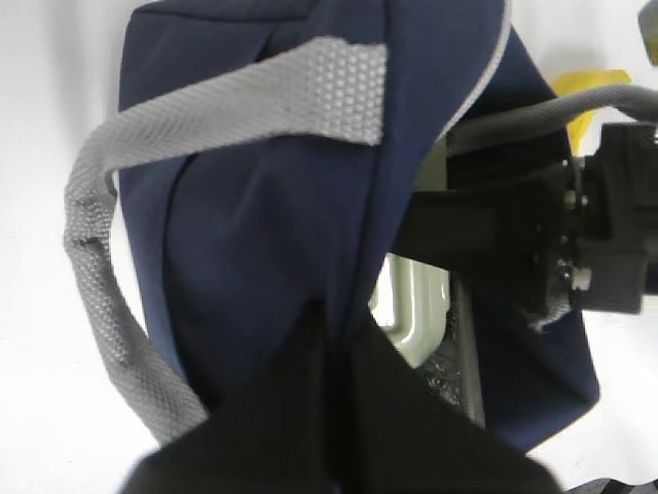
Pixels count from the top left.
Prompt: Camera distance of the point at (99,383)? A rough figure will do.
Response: ~32 centimeters

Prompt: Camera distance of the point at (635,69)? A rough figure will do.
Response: ~40 centimeters

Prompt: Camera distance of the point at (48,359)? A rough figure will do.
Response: ~31 centimeters

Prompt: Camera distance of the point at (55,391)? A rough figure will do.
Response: ~32 centimeters

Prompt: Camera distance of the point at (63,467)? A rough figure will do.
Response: ~32 centimeters

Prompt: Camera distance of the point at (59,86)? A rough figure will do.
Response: ~30 centimeters

